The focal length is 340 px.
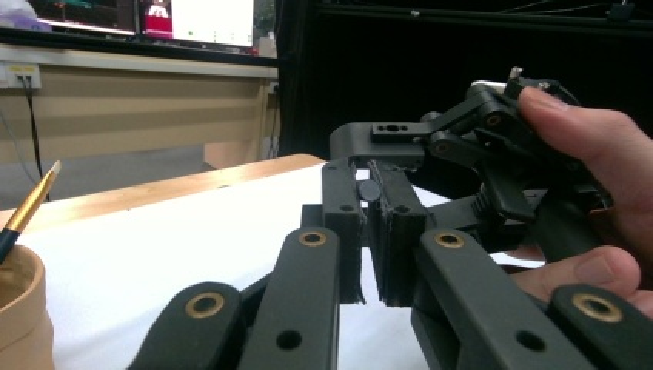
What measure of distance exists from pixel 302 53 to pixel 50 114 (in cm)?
98.7

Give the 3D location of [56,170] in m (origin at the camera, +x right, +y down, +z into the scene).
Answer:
(-0.154, -0.008, 0.189)

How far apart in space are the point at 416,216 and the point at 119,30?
2.001 metres

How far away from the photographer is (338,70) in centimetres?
140.7

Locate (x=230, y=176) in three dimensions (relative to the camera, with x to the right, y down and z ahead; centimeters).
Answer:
(-15.5, -1.4, 54.1)

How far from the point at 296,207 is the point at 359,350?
223 millimetres

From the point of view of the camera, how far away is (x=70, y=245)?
29.5 cm

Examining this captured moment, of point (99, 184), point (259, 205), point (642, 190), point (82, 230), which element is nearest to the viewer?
point (642, 190)

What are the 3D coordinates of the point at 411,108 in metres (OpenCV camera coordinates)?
(0.312, -0.277, 1.215)

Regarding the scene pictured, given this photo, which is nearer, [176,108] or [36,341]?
[36,341]

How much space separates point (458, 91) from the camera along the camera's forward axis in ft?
3.616

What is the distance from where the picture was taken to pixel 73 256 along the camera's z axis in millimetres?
284

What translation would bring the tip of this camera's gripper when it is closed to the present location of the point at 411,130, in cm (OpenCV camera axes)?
(3.1, -2.8, 4.9)

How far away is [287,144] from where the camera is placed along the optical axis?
62.80 inches

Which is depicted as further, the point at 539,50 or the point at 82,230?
the point at 539,50

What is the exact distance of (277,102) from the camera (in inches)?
74.25

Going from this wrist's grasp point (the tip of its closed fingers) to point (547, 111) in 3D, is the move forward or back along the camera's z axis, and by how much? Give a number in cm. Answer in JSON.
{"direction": "forward", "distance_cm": 3.1}

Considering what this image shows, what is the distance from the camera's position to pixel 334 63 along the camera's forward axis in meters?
1.414

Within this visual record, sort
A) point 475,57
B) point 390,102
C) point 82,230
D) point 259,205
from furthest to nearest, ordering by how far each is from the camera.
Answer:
point 390,102 > point 475,57 > point 259,205 > point 82,230

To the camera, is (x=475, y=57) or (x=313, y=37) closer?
(x=475, y=57)

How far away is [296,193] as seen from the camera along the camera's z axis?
0.473m

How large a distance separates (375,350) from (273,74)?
1.708 meters

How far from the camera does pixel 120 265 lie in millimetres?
282

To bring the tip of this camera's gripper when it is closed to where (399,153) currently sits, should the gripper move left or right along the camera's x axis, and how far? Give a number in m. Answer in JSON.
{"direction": "right", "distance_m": 0.025}

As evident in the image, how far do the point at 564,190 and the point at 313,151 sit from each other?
1.438m

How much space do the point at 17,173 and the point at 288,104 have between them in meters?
1.113

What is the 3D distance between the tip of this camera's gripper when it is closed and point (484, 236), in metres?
0.104
